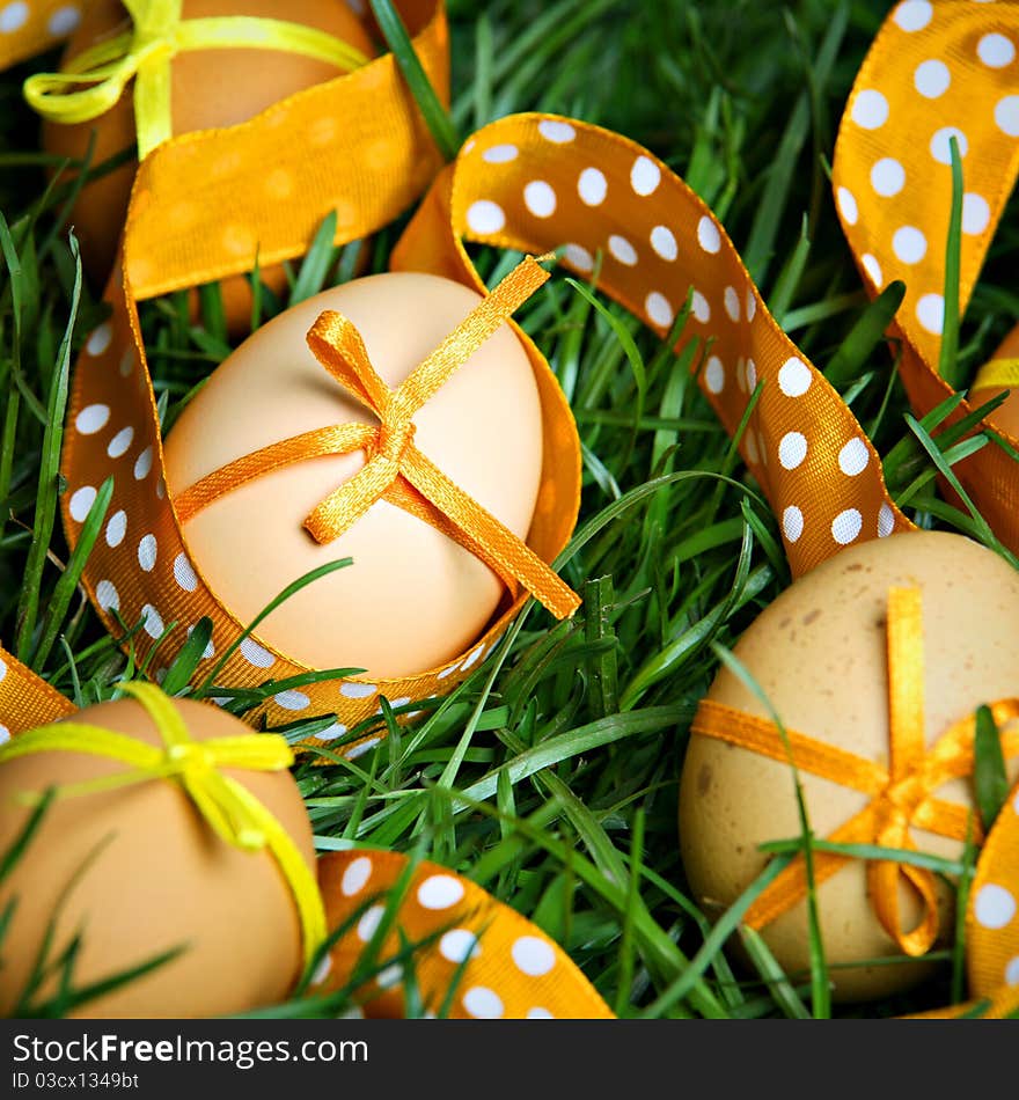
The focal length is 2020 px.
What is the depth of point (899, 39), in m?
0.284
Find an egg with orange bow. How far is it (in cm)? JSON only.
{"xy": [349, 460], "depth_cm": 24.0}
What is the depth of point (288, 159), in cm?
27.9
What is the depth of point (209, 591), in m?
0.240
